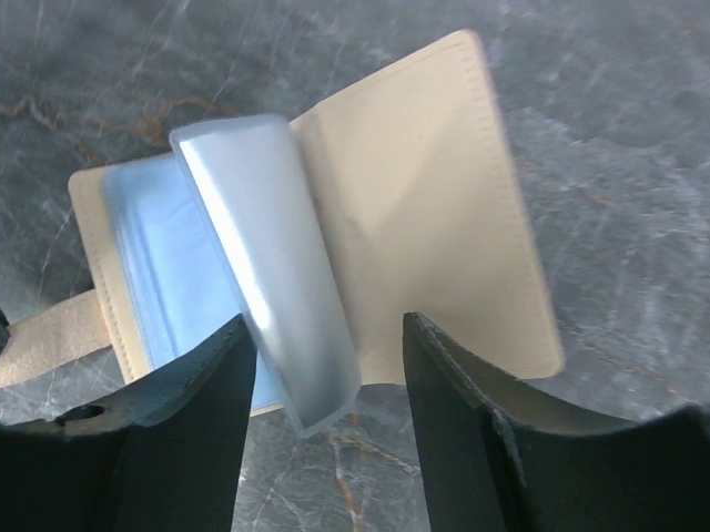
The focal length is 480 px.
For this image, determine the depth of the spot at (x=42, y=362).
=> Roughly 15.8 centimetres
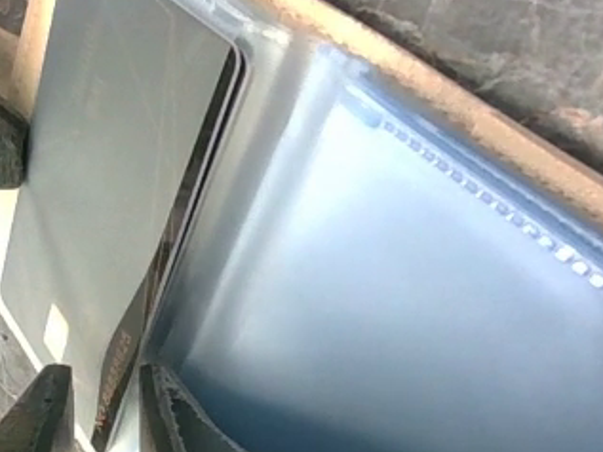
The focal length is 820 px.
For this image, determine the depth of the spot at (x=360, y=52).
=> Roughly 11.6 centimetres
